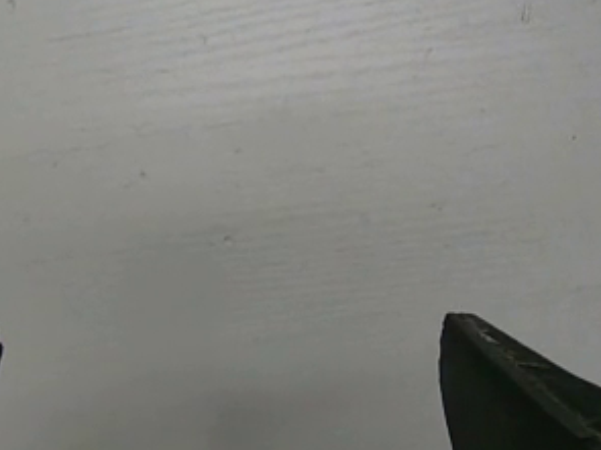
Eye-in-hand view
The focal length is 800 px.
**Question:** I want to know how far the point at (420, 357) is from the camera.
**Answer:** 32.6 cm

**Question:** What's the camera-distance offset of the point at (68, 332) beyond the point at (540, 402)?
**Answer:** 22.0 cm

**Question:** Does the gap between the lens and the point at (259, 275) exceed 20 cm? Return a boolean.
**Answer:** True

**Question:** Depth reading at the point at (492, 231)?
**Answer:** 32.1 cm

**Question:** Say the depth of the point at (21, 448).
**Answer:** 32.6 cm

**Question:** Quick one: depth of the point at (461, 5)?
**Answer:** 30.9 cm

